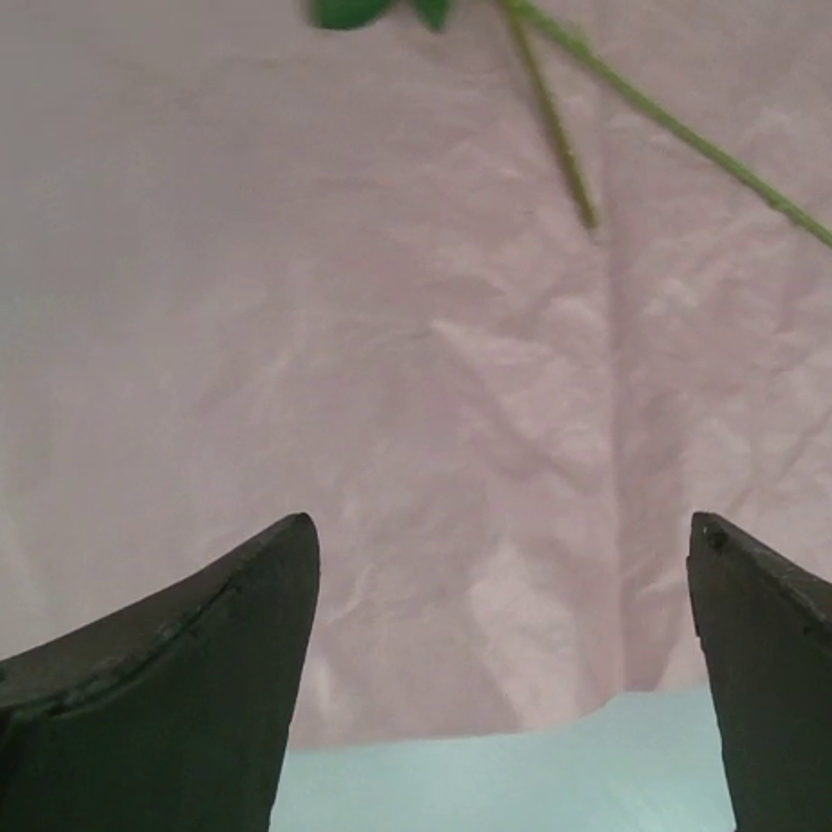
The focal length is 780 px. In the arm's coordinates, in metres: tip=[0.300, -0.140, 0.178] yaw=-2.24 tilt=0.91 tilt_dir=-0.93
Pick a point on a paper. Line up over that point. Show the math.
Paper: pixel (264, 298)
Where the gripper would land: (370, 477)
Offset right in the image ≈ -0.040 m
Offset up in the image ≈ 0.069 m
Image right, in the arm's axes = (cos(yaw), sin(yaw)) = (cos(-2.24), sin(-2.24)) = (-0.620, -0.784)
Image up, in the arm's axes = (-sin(yaw), cos(yaw)) = (0.784, -0.620)
Move = offset right * image right + offset up * image up = -0.040 * (-0.620, -0.784) + 0.069 * (0.784, -0.620) = (0.079, -0.011) m
New position = tip + move = (0.300, -0.140) + (0.079, -0.011) = (0.379, -0.151) m
Distance to move = sqrt(0.079^2 + (-0.011)^2) = 0.080 m
Already lined up (within 0.02 m)? 0.080 >= 0.02, so no
